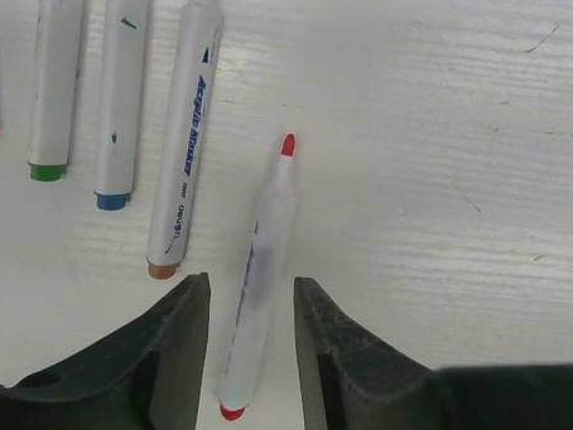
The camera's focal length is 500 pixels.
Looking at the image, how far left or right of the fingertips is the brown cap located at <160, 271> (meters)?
Left by 0.034 m
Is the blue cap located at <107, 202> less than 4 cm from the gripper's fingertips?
Nope
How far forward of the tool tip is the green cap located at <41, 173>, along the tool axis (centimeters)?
Approx. 4.2 cm
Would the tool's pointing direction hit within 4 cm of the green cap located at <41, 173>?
Nope
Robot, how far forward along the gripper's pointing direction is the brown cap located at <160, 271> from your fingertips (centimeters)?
Approx. 2.1 cm
